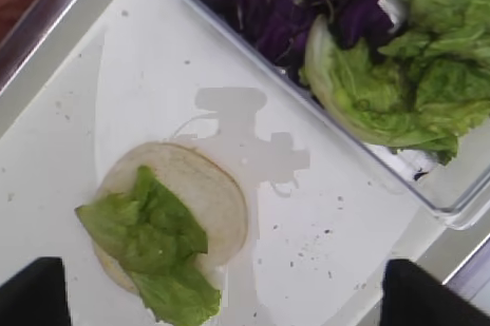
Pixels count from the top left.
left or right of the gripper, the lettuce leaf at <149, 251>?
Left for the lettuce leaf at <149, 251>.

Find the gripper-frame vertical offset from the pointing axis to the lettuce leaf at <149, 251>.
It's 3.0 inches down.

